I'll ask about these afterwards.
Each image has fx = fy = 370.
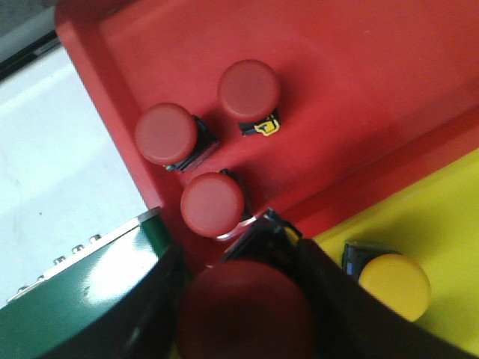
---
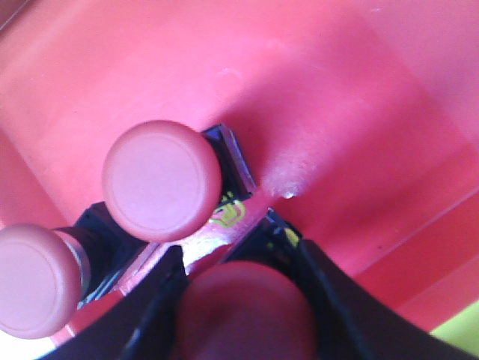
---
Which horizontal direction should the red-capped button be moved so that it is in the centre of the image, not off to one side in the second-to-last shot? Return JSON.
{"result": "right"}
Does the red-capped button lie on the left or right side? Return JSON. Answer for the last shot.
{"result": "left"}
